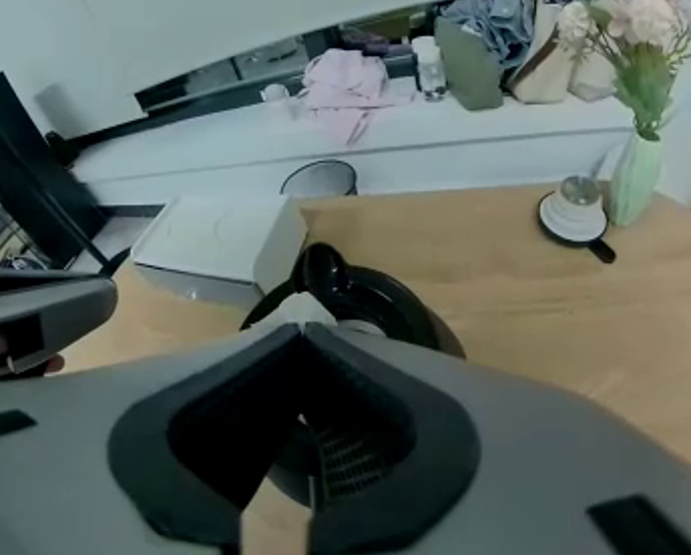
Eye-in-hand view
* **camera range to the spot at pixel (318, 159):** 82cm
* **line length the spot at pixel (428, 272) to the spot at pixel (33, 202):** 190cm
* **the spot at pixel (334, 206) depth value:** 47cm
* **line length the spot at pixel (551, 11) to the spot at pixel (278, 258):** 73cm
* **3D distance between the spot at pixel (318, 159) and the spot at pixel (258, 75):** 53cm
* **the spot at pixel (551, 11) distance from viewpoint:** 42cm
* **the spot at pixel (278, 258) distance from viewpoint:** 39cm
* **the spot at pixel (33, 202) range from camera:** 109cm
